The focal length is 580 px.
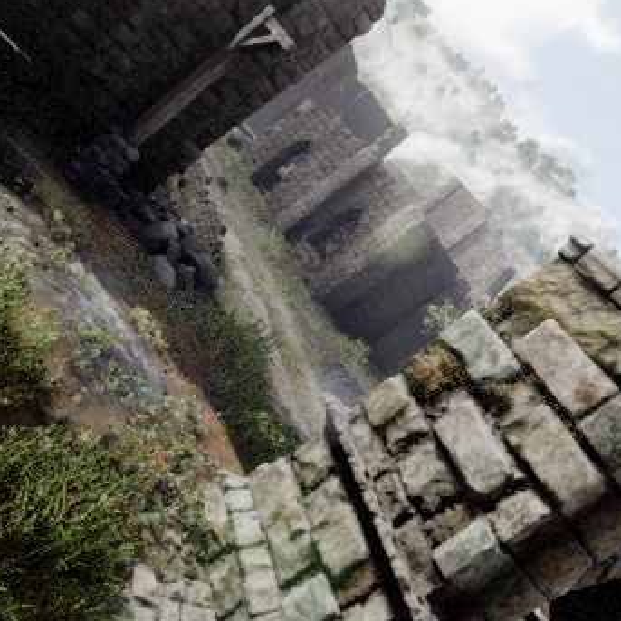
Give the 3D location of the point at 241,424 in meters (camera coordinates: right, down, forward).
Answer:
(-1.13, 1.95, 10.12)

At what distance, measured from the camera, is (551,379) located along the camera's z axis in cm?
601

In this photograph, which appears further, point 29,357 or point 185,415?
point 185,415

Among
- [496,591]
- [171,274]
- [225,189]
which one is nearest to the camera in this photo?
[496,591]

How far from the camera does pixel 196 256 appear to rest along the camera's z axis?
13.3 meters

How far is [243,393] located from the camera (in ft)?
36.1

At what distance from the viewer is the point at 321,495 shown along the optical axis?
7.10 meters

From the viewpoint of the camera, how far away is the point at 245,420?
1010 cm

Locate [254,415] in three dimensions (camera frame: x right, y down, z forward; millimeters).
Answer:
(-905, 1779, 10012)

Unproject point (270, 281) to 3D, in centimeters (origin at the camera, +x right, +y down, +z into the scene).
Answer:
(-123, -98, 1948)

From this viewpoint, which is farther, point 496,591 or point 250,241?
point 250,241

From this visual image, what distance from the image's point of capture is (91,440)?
257 inches

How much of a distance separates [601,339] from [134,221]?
960 cm

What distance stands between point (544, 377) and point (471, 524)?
5.67 feet

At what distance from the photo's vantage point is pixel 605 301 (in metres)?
6.18

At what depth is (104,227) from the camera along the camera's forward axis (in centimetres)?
1093

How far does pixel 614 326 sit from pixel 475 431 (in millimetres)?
1890

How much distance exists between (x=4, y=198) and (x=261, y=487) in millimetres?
5280

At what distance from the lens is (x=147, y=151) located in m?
13.1

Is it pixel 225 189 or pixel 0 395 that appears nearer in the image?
pixel 0 395

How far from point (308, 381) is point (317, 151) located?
1805 centimetres

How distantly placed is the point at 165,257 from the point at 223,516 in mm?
5998

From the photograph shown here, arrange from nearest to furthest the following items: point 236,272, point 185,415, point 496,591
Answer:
point 496,591, point 185,415, point 236,272
